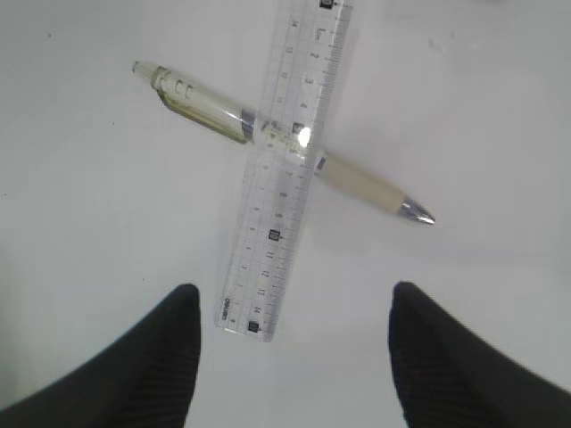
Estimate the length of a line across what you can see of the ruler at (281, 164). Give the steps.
Actual size ≈ 3.0 cm
Edge pixels: (249, 157), (313, 172)
Size in the image = √((313 − 249)² + (172 − 157)²) = 66 px
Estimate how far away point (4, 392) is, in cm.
24.5
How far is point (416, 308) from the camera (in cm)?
10.1
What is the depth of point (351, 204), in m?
0.198
